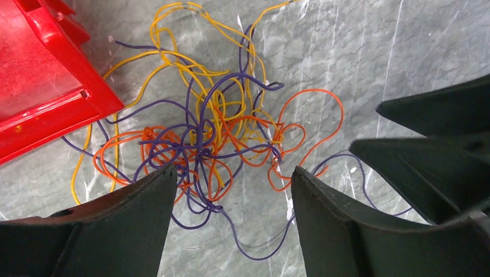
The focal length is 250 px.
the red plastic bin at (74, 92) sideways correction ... Left: 9.4 cm.
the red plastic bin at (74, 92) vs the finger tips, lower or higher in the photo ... Higher.
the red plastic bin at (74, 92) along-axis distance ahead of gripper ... 3.2 cm.
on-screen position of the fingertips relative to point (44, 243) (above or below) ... Above.
